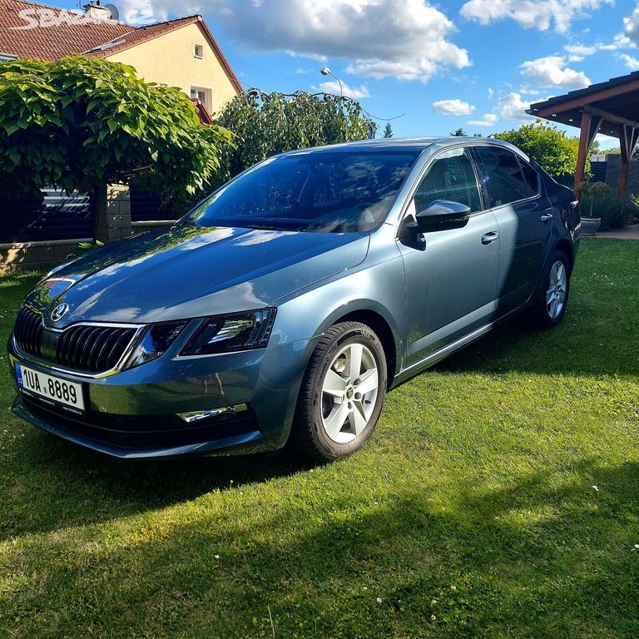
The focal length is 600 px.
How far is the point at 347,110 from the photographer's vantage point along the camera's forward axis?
1377cm

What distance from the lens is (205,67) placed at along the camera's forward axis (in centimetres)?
2775

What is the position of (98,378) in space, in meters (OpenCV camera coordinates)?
(-0.91, 0.24, 2.46)

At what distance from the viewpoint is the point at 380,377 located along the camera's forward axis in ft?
10.4

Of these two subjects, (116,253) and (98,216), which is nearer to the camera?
(116,253)

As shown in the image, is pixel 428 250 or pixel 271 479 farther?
pixel 428 250

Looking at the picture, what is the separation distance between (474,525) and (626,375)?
230 centimetres

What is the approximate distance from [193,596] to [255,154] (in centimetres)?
1126

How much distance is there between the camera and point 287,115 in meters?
13.1

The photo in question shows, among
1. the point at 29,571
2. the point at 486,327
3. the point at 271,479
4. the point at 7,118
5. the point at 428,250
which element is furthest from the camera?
the point at 7,118

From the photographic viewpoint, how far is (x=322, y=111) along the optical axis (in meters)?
13.5

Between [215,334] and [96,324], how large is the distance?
20.3 inches

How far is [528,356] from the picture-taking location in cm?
457

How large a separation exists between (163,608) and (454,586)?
1014mm

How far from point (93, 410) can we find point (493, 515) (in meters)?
1.74

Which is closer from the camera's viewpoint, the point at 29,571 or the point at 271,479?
the point at 29,571

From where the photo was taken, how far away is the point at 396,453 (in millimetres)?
3102

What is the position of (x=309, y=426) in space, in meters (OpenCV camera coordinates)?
(-0.04, 0.49, 2.76)

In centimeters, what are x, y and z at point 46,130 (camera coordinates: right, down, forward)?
(-327, -226, 714)

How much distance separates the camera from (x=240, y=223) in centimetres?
358

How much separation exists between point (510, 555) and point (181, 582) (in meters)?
1.23

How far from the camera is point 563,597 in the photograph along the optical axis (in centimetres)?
205

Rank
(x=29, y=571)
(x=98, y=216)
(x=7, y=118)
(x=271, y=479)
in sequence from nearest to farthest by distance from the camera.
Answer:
(x=29, y=571) < (x=271, y=479) < (x=7, y=118) < (x=98, y=216)
